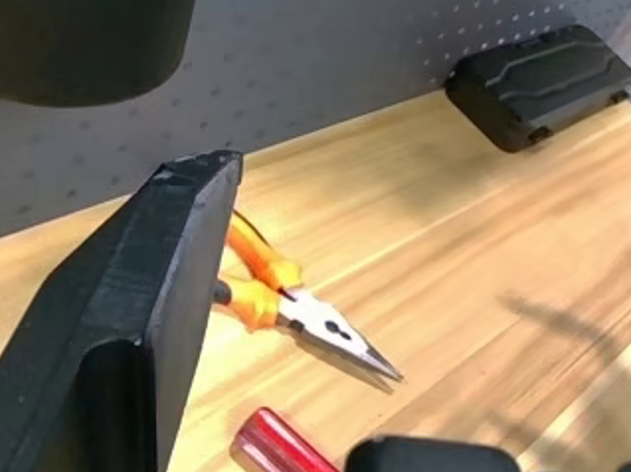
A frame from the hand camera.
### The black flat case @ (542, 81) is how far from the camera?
59.9 centimeters

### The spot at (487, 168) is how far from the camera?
55.6 centimeters

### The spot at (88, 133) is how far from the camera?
37.2 centimeters

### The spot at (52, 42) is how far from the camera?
17.1 centimeters

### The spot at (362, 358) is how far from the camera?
40.6 centimeters

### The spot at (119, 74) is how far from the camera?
18.3 centimeters

